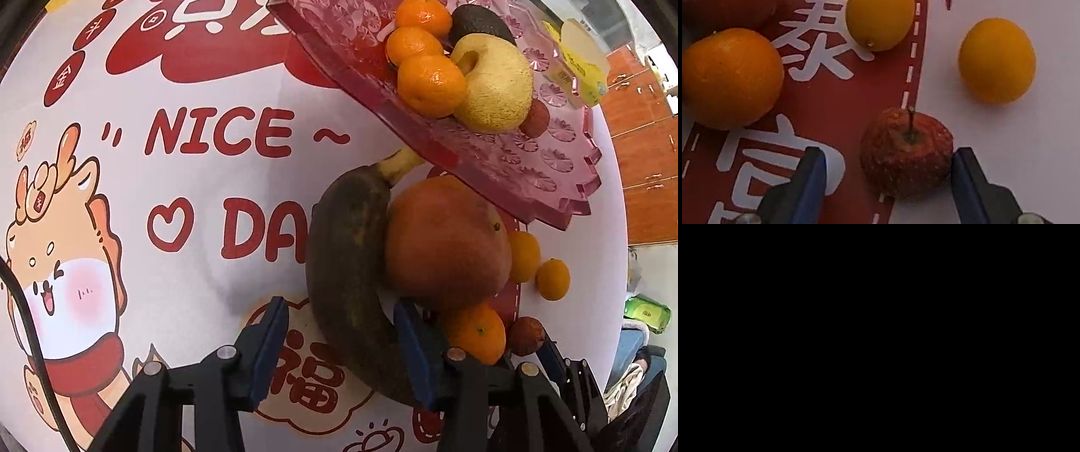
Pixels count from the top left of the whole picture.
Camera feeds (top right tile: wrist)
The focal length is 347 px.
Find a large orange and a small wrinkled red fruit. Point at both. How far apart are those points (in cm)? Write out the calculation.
Large orange: pixel (731, 77), depth: about 11.5 cm
Small wrinkled red fruit: pixel (906, 155), depth: about 10.7 cm
Difference across the image: about 6.6 cm
Depth difference = 11.5 - 10.7 = 0.8 cm
Straight-line distance = sqrt(difference across the image^2 + depth difference^2) = sqrt(6.6^2 + 0.8^2) = 6.6 cm
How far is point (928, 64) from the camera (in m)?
0.157
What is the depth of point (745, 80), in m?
0.117
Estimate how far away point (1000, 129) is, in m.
0.138
